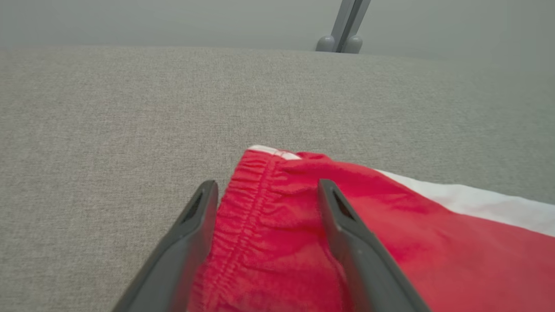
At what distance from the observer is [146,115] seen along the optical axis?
0.661ft

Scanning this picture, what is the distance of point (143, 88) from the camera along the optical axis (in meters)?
0.223

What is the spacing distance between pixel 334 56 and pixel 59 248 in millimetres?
318

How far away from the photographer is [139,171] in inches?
6.69

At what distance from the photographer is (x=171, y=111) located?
20.8 centimetres

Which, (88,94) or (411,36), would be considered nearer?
(88,94)

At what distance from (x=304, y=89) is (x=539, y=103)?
0.347m

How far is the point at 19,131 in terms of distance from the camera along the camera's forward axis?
17.6cm

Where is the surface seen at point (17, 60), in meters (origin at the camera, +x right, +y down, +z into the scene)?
(-0.250, -0.093, 0.228)

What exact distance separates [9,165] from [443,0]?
2.472ft

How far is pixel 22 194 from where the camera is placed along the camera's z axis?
148mm

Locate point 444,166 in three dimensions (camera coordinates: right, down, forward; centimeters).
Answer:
(14.6, 1.0, 21.9)

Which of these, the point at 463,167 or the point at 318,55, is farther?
the point at 318,55

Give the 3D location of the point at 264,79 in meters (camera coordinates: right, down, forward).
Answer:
(-0.013, -0.077, 0.256)

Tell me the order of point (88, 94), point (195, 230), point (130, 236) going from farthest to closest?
point (88, 94) → point (130, 236) → point (195, 230)

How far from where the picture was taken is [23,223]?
0.453 feet

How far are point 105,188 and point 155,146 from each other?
44mm

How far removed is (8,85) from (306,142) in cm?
26.2

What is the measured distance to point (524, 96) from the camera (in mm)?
338

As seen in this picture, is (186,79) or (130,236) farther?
(186,79)

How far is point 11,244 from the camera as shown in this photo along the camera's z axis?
0.130m

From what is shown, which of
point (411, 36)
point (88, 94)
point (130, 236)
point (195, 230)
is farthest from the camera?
point (411, 36)

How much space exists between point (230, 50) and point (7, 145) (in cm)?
21.5
